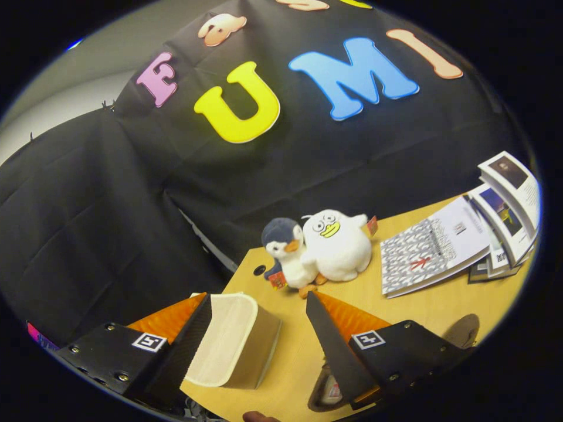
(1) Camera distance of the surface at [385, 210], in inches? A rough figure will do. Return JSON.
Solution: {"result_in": 24}
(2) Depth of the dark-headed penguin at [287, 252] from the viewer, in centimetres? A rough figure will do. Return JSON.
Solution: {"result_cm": 39}
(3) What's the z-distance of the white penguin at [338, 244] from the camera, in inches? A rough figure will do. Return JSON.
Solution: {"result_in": 15}
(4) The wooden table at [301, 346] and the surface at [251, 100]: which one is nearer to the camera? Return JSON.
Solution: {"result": "wooden table at [301, 346]"}
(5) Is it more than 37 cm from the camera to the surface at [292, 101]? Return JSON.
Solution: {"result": true}
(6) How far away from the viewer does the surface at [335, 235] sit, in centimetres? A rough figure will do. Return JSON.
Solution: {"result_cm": 39}
